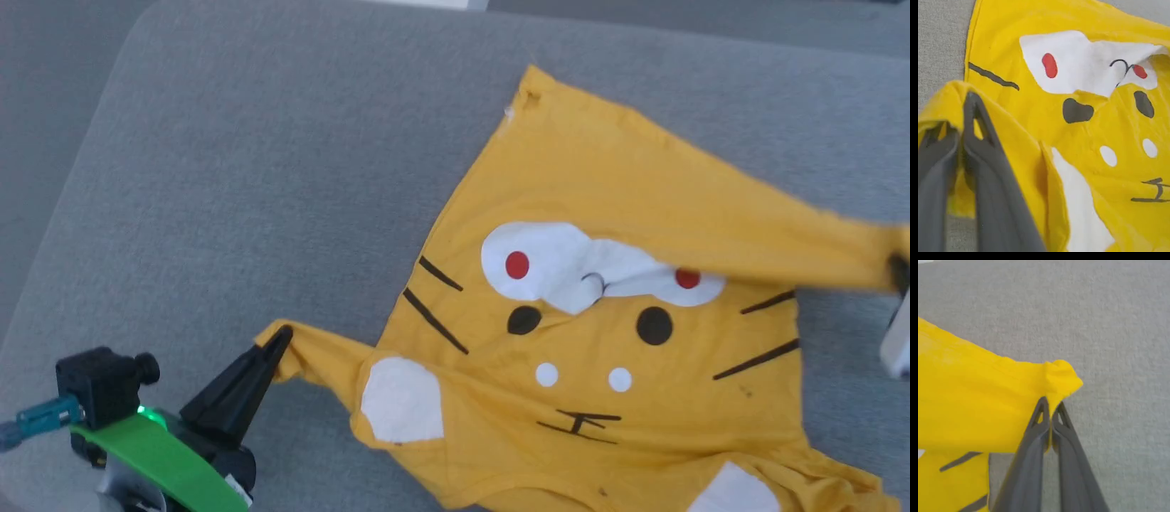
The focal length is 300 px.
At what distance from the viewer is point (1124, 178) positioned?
284 mm

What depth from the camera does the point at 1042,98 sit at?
0.867 feet

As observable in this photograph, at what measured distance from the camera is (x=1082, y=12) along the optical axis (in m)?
0.358

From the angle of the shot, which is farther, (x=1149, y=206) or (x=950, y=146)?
(x=1149, y=206)

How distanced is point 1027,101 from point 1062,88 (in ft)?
0.145

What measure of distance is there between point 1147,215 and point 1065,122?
99 mm

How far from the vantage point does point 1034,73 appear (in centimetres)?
27.1

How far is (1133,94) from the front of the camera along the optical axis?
1.143 ft

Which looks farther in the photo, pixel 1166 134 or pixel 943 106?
pixel 1166 134

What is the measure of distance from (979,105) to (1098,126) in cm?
21.1

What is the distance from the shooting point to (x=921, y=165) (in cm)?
7.1

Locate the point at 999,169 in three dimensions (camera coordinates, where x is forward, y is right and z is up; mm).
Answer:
(74, -11, -11)

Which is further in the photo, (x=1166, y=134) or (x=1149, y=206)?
(x=1166, y=134)

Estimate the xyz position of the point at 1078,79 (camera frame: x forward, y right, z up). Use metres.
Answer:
(0.299, 0.031, 0.044)

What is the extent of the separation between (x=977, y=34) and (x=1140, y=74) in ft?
0.664

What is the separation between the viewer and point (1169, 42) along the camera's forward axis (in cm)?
39.2

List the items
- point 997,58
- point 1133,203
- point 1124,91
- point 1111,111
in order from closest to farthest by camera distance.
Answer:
point 997,58 → point 1133,203 → point 1111,111 → point 1124,91

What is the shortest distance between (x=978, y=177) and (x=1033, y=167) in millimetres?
79

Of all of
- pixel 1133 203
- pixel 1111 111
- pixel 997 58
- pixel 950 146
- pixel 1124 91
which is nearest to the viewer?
pixel 950 146

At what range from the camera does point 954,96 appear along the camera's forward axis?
0.091 m

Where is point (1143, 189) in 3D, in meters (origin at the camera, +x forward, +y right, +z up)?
(0.287, 0.078, -0.050)

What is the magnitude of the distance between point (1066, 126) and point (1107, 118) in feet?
0.182

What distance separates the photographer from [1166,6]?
1.917 feet
